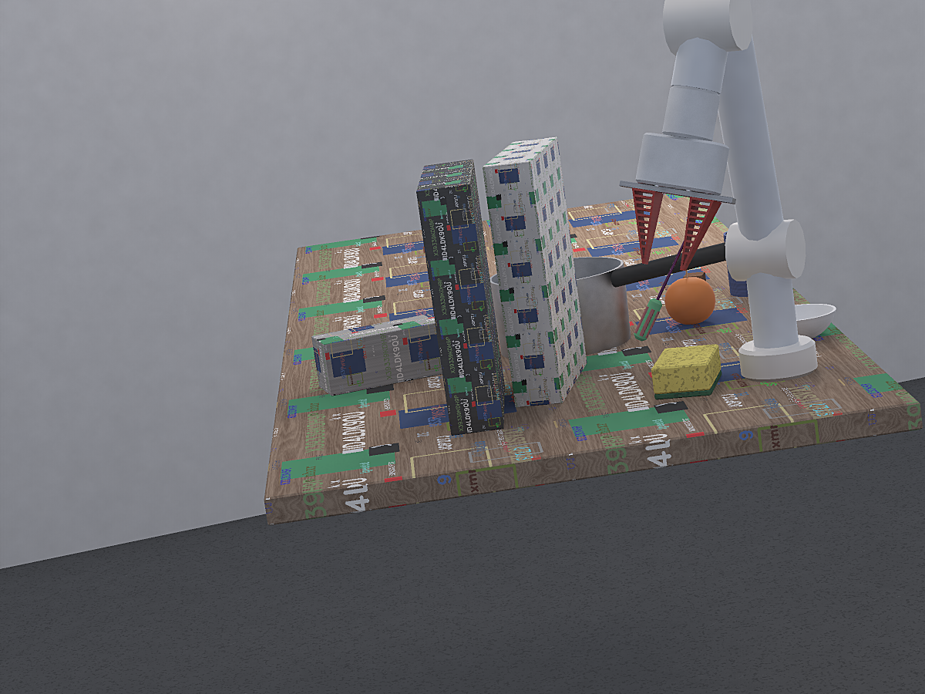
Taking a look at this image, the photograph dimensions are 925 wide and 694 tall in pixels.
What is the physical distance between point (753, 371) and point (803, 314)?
0.258m

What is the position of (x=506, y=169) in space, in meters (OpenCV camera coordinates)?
(0.048, -0.197, 2.639)

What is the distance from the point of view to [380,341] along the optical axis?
2.901m

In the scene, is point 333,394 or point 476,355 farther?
point 333,394

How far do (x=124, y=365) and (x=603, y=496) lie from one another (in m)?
1.211

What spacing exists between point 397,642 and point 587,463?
95.64 inches

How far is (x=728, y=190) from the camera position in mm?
6181

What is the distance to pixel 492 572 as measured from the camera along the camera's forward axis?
5214 millimetres

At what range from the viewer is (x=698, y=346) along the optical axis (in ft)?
8.883

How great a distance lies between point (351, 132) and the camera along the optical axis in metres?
5.885

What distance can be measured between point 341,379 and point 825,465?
2.986 metres

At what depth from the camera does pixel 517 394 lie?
2694 mm

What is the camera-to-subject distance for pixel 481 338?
2585 millimetres

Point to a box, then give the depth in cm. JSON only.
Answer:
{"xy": [377, 355], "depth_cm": 290.3}

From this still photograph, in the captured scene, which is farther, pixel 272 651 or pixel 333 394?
pixel 272 651

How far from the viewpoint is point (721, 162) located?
7.775ft

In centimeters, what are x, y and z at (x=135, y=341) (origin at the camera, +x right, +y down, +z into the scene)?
(-79.9, -1.2, 581.8)

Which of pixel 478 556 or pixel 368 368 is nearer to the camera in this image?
pixel 368 368
